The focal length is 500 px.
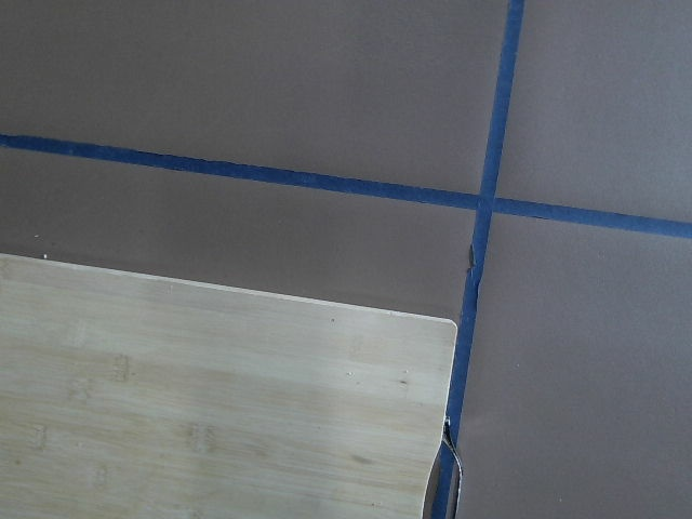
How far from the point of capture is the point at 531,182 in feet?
1.08

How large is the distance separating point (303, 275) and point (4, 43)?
0.858 feet

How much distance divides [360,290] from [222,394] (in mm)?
114

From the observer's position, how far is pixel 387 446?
0.33 m

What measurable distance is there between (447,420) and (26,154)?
1.113ft

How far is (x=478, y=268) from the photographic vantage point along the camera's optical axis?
0.33 meters

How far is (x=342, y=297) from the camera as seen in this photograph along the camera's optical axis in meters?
0.34

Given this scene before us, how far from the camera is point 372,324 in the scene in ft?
1.07

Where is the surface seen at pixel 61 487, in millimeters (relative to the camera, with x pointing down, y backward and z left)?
(155, -335, 193)

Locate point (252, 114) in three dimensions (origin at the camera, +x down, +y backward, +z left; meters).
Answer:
(-0.097, -0.337, 0.064)

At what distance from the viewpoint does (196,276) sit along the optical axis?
0.34 metres

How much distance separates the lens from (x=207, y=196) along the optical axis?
0.34m

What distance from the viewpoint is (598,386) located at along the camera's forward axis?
332mm

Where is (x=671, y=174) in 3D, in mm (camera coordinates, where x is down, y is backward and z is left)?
(-55, -327, -213)

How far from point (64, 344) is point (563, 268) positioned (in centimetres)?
33.6

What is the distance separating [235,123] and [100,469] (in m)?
0.25

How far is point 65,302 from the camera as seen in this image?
1.095 ft

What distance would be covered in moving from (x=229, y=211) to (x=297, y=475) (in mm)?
181
